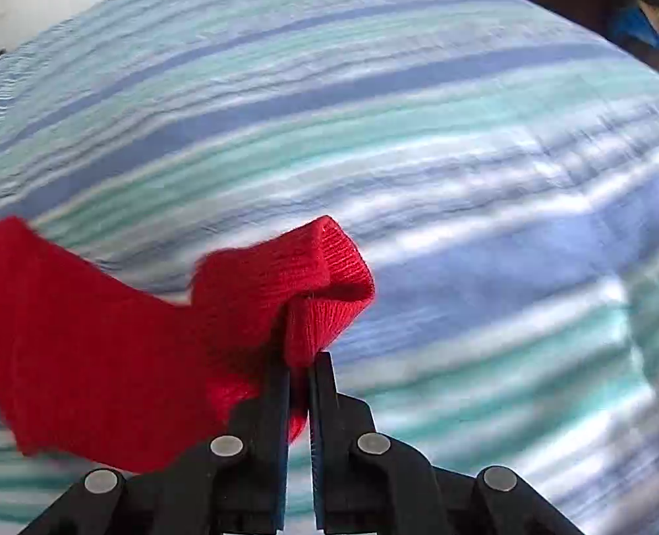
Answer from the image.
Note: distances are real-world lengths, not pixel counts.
distance from point (246, 209) to point (319, 2)?
Answer:
Around 17.3 inches.
What's the distance from my viewpoint to point (78, 321)?
Answer:
Around 8.2 inches.
Please determine how far apart point (13, 64) and point (381, 479) are.
Answer:
Around 54.0 inches.
camera to point (559, 461) distance pls
Answer:
Around 5.6 inches.
Point (559, 461) and point (398, 241): distance?
Answer:
Around 5.8 inches.
Say the depth of point (381, 479).
Answer:
Around 2.8 inches.
How far away from the viewer does point (13, 64) sit?
Answer:
Around 32.2 inches.
Tell me which of point (319, 2) and point (246, 209) is more distant from the lens.
Answer:
Point (319, 2).
